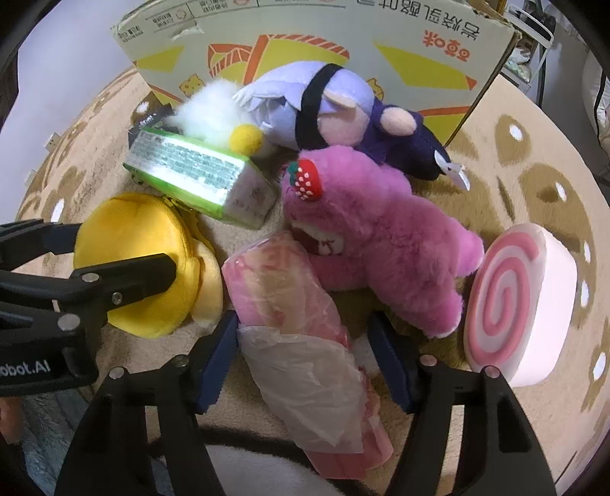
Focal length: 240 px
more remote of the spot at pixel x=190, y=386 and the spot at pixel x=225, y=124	the spot at pixel x=225, y=124
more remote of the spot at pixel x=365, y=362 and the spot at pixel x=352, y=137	the spot at pixel x=365, y=362
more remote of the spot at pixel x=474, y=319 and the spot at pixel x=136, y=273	the spot at pixel x=474, y=319
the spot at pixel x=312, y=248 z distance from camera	10.5 cm
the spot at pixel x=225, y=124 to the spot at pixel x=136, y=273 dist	7.4 cm
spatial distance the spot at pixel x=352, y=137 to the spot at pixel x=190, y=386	11.2 cm
